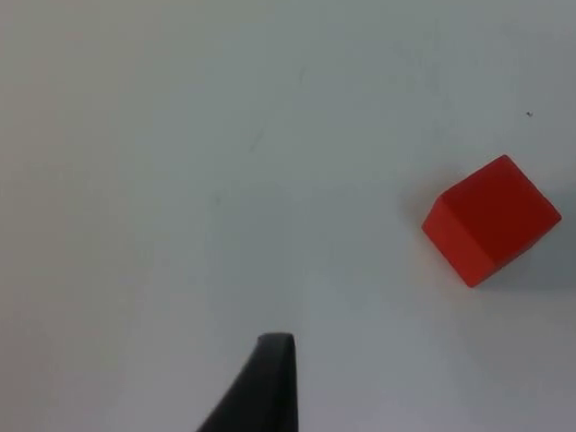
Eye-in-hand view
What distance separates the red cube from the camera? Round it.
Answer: 0.36 metres
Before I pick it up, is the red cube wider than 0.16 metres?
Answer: no
